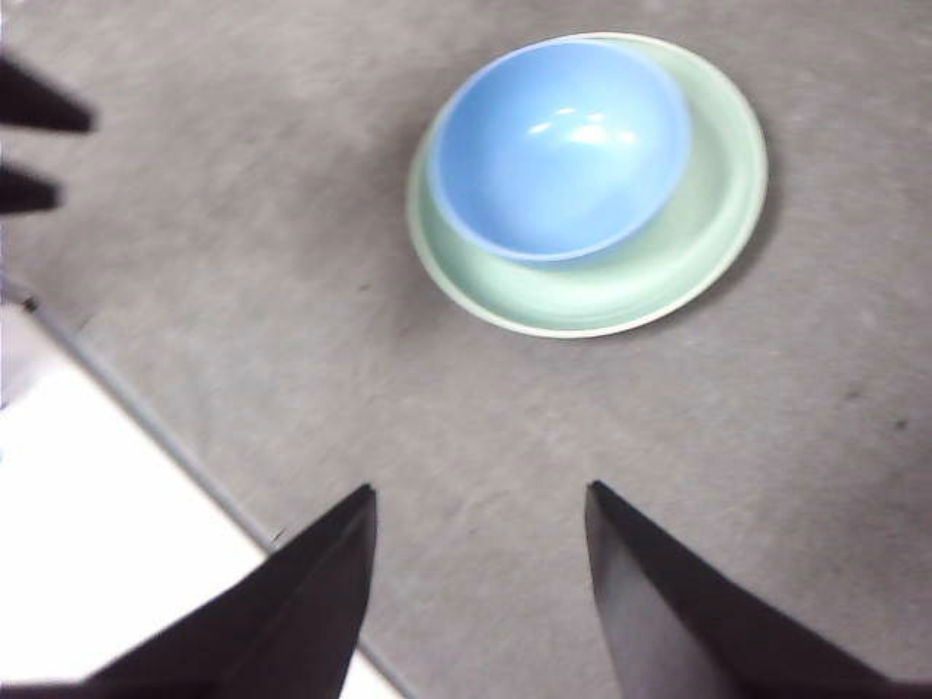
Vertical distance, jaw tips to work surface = 22.5cm
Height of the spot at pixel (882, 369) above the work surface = 0.0cm
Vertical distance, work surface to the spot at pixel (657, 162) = 2.8cm
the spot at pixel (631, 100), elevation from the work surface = 3.6cm
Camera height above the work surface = 34.7cm
